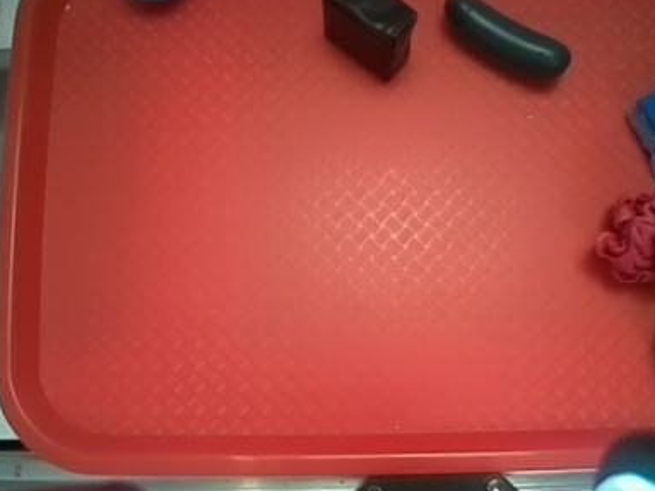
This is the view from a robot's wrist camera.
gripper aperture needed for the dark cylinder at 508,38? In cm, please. 2.4 cm
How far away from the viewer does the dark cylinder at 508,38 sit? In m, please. 0.299 m
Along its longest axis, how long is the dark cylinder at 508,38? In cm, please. 7.3 cm
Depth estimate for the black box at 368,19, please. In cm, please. 27.5 cm
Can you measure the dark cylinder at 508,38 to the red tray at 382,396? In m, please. 0.203 m
